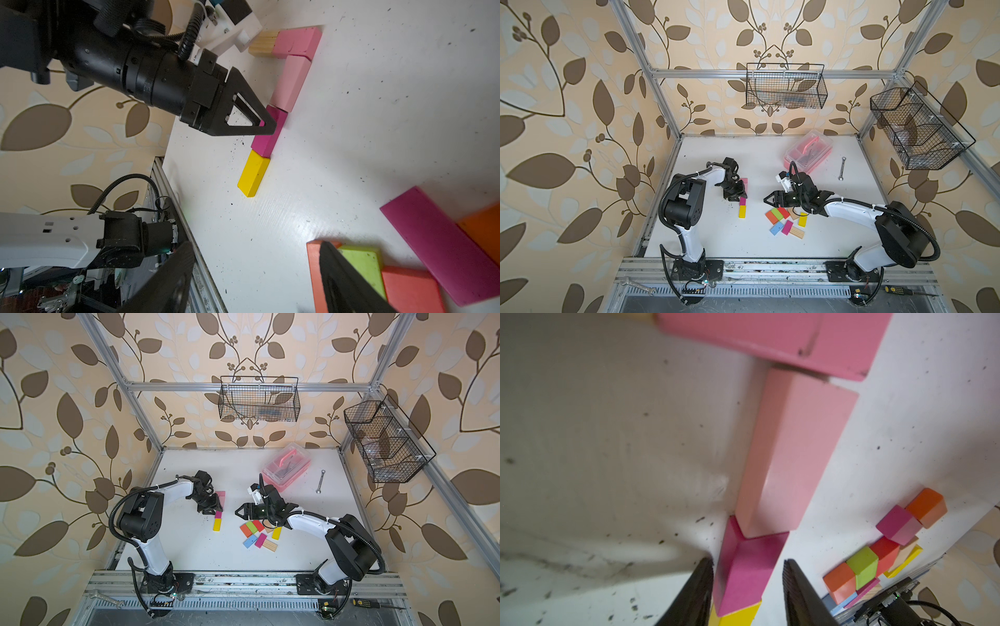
Question: Measured only along the gripper's pointing direction, how far away from the fingertips is the pink block located at (303, 41)? No need to be exact. Reply in plain English.
Answer: Still 174 mm.

Question: How big is the gap between the gripper tips and the plain wood block located at (264, 43)? No need to be exact. Reply in plain English.
Answer: It's 254 mm.

Question: Should you shift left or right to be lined up with the magenta block located at (266, 141)? Reply in plain English.
Answer: For the magenta block located at (266, 141), it's right.

Question: is the pink block located at (303, 41) more right than the gripper fingers
Answer yes or no.
Answer: Yes.

Question: In the wrist-mounted camera's picture, how far above or below the tool's aim does the pink block located at (303, 41) appear? No need to be exact. Reply in plain English.
Answer: Estimate: 106 mm up.

